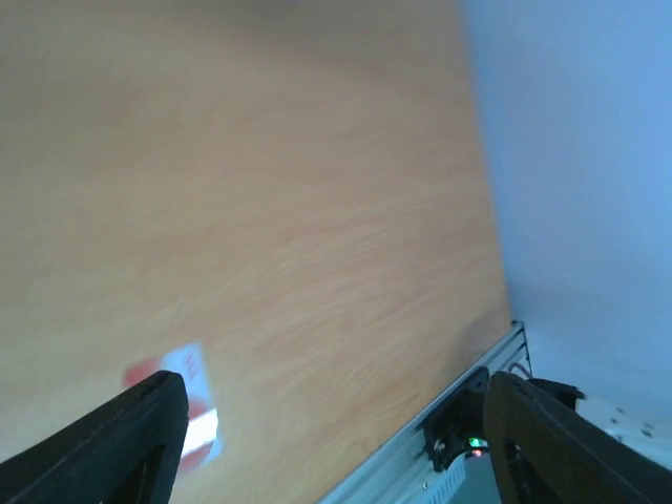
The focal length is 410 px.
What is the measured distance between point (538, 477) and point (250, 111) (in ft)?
1.152

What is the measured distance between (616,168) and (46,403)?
798 millimetres

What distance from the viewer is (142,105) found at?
29.4 cm

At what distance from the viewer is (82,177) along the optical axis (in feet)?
0.848

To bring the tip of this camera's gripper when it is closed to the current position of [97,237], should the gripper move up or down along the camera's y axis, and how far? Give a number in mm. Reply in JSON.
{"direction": "up", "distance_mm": 41}

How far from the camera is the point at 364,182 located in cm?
48.2

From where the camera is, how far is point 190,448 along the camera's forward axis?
289 millimetres

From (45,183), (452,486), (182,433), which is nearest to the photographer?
(182,433)

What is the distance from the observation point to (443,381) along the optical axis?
56.3 centimetres

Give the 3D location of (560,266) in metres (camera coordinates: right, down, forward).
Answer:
(0.415, 0.031, 0.745)

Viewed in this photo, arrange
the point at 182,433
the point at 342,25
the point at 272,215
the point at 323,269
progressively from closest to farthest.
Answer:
1. the point at 182,433
2. the point at 272,215
3. the point at 323,269
4. the point at 342,25

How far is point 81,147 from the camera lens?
0.853 ft

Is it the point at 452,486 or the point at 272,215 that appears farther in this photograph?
the point at 452,486

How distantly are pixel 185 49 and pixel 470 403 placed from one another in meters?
0.532

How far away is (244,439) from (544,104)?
721 mm

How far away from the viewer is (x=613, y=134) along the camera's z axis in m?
0.665

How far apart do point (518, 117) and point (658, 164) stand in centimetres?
23.2

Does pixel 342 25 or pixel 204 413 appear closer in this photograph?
pixel 204 413

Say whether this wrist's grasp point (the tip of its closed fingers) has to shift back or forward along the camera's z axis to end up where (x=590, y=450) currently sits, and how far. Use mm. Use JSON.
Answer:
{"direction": "back", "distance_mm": 34}

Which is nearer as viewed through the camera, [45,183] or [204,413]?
[45,183]

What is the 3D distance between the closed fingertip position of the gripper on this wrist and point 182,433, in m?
0.041

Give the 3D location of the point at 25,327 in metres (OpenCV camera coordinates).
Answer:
(-0.172, 0.044, 0.228)

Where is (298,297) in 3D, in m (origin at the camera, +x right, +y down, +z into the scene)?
(-0.032, 0.045, 0.384)

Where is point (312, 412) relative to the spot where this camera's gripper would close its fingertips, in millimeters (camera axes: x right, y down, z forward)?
(-19, 117, 284)

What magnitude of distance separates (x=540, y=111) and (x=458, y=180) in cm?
21.6

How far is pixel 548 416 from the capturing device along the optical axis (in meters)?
0.073

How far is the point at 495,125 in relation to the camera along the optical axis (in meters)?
0.776
